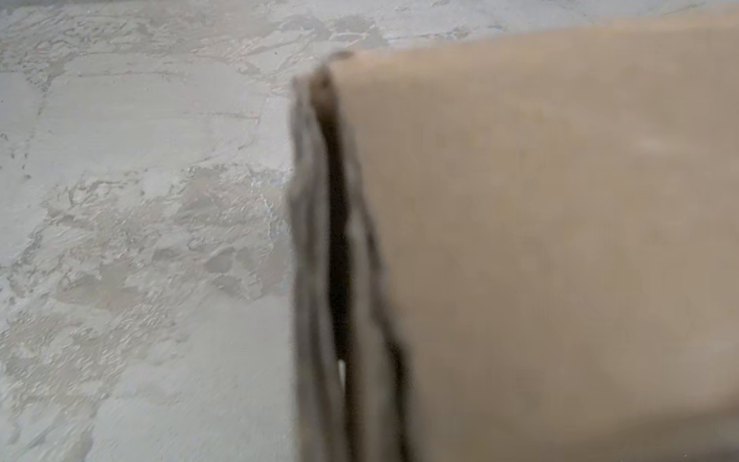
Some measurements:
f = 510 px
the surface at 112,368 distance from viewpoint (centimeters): 19.9
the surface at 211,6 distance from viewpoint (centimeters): 37.9
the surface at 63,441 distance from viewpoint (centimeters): 18.1
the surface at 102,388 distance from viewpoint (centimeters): 19.3
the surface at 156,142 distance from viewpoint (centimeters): 28.2
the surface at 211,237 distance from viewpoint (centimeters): 24.0
